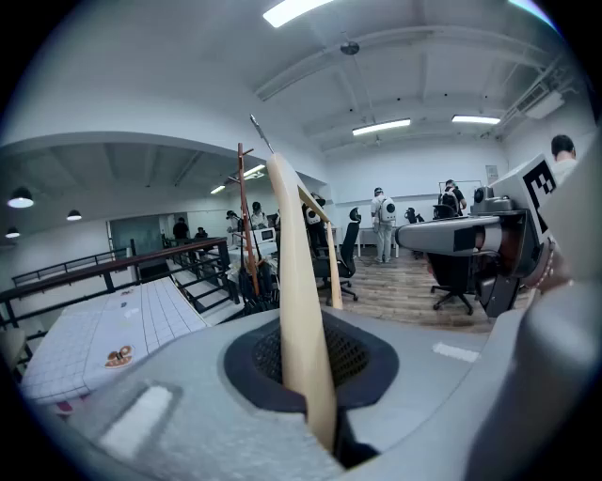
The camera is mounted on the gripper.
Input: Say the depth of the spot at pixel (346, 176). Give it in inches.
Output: Close to 154.3 in.
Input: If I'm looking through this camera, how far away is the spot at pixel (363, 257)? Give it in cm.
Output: Its depth is about 328.9 cm.
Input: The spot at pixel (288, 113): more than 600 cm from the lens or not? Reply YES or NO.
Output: NO
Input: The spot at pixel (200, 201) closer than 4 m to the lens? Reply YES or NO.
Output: NO
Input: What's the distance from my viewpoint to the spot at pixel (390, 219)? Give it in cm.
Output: I'd estimate 250.9 cm.
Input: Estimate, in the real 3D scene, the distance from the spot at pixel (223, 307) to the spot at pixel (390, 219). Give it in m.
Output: I'd say 3.186 m.
